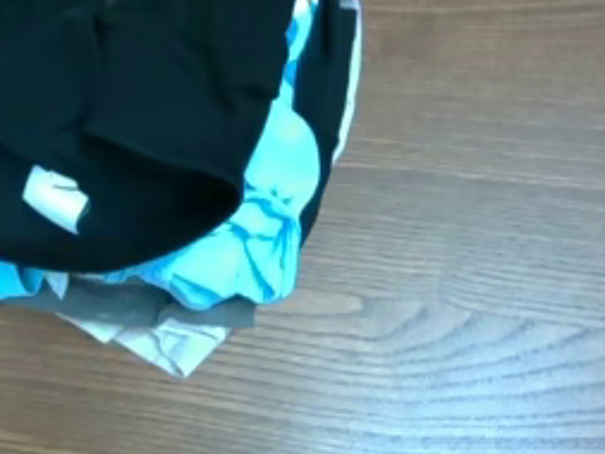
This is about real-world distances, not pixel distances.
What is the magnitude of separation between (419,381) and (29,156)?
28.2 cm

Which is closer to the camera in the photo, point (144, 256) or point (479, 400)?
point (144, 256)

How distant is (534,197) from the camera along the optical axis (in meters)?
0.543

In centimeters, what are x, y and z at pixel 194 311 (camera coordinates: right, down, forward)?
(-6.5, 5.0, 46.0)

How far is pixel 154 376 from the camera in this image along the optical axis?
0.489 meters

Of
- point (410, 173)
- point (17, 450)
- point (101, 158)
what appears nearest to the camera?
point (101, 158)

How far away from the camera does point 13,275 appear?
0.409 metres

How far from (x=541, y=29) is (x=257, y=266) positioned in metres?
0.294

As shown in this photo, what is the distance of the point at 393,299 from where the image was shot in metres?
0.516

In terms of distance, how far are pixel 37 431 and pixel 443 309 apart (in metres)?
0.268

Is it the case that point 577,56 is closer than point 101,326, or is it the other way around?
point 101,326

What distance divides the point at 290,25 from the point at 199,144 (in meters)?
0.113

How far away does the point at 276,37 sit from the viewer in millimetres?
393

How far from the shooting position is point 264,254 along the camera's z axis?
0.410 metres

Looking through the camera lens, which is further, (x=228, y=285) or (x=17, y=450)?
(x=17, y=450)

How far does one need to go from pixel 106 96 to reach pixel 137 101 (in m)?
0.014

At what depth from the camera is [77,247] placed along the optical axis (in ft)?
1.128

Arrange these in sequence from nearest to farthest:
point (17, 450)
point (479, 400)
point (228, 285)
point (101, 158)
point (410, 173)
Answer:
point (101, 158) → point (228, 285) → point (17, 450) → point (479, 400) → point (410, 173)

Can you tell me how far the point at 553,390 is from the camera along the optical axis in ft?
1.663

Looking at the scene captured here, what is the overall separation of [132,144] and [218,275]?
103 millimetres

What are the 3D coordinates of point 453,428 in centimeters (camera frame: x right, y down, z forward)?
(8.6, 12.0, 49.5)

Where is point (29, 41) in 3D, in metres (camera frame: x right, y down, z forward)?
(-0.129, -0.089, 0.353)

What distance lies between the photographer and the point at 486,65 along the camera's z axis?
570 millimetres
